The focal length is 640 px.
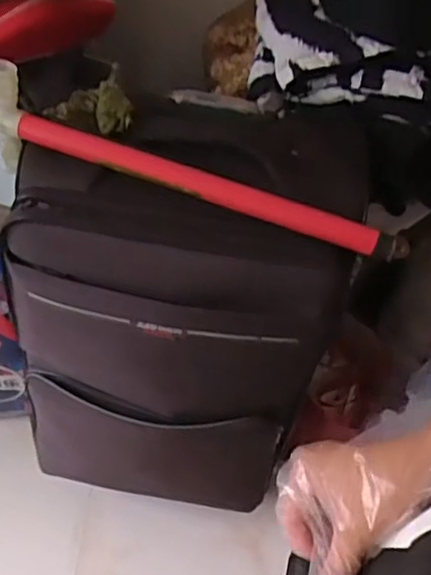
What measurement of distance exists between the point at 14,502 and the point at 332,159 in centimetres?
87.4

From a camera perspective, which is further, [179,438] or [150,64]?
[150,64]

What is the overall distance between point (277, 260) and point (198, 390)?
219 mm

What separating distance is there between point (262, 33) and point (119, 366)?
1.804 feet

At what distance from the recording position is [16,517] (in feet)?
3.96

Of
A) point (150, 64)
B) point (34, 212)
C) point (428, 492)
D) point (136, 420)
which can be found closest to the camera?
point (428, 492)

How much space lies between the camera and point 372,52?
918mm

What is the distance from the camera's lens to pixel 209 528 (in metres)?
1.21

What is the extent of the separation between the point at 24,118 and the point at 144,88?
186 millimetres

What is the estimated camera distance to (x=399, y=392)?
4.469 ft

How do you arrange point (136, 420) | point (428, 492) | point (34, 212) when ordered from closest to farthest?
point (428, 492)
point (34, 212)
point (136, 420)

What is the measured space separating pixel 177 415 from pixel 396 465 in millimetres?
568

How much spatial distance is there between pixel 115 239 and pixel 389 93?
47.7cm

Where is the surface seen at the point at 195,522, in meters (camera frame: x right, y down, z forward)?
(-0.038, 0.447, 1.209)

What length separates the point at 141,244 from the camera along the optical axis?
0.78m

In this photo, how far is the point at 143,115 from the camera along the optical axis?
2.841 ft

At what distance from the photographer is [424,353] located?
53.32 inches

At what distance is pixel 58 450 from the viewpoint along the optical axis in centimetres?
108.3

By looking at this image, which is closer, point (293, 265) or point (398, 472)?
point (398, 472)

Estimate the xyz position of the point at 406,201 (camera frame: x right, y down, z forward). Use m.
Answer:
(0.294, -0.133, 1.009)

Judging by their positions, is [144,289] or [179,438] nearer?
[144,289]

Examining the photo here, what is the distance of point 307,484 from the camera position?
1.278 ft

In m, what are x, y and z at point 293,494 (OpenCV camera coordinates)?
(0.048, 0.127, 0.394)
